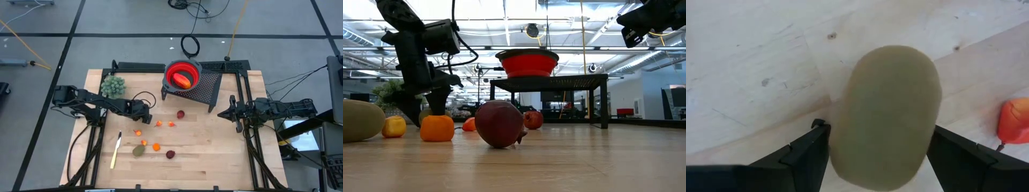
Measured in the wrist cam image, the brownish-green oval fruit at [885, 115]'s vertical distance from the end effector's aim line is 2.1 centimeters up.
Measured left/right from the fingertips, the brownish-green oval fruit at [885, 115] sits 0.2 centimeters right.
